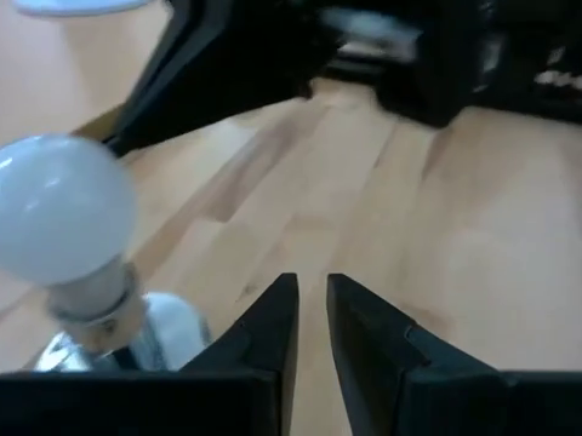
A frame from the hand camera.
what depth is the bulb at (46, 212) at
Report lengths in inches.
4.7 inches.
What's the horizontal offset of the bulb at (46, 212) from the tool tip in this view (inches)?
3.2 inches left.
Based on the wrist camera, what up or down move of the end effector aligns it with the bulb at (46, 212) (inches)?
0.7 inches up.
